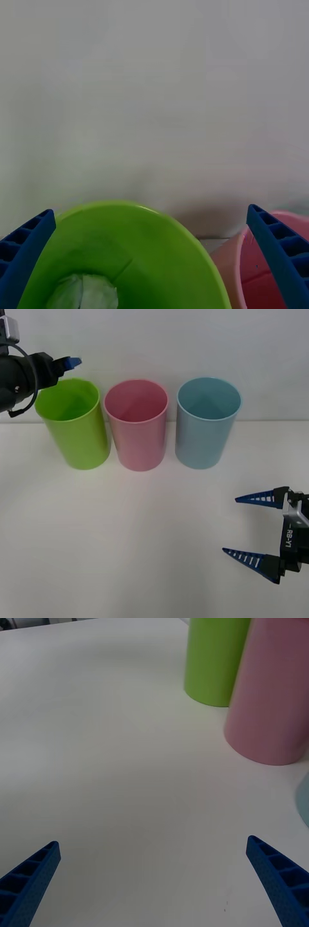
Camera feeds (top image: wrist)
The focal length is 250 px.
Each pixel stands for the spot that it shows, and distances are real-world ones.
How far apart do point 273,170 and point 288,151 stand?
0.123 ft

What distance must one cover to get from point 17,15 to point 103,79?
7.2cm

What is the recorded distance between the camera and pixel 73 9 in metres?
0.17

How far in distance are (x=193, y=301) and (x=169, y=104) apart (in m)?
0.18

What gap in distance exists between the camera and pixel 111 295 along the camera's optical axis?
1.013 feet

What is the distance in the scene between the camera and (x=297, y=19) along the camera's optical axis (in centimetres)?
18.8

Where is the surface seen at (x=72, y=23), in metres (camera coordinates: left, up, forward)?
(0.057, 0.091, 0.171)

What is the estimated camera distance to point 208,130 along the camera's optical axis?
26.2 centimetres

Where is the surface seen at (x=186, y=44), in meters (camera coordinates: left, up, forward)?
(-0.025, 0.085, 0.192)

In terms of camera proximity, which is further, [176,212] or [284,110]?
[176,212]

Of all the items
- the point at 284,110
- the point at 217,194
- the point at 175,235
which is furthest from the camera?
the point at 217,194

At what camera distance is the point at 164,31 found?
7.21 inches

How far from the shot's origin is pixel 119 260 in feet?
0.97

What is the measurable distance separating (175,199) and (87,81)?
0.671ft

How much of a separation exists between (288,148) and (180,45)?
19.8 cm

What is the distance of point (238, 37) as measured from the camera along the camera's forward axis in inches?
7.61

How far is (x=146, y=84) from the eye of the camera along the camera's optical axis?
0.21 m

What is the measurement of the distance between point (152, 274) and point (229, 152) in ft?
0.53

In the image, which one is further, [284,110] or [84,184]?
[84,184]

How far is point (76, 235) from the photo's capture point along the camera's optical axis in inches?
9.34

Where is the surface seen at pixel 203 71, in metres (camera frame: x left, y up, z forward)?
(-0.042, 0.070, 0.211)

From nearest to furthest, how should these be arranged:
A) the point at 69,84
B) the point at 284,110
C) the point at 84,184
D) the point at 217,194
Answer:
the point at 69,84, the point at 284,110, the point at 84,184, the point at 217,194

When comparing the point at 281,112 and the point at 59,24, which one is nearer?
the point at 59,24
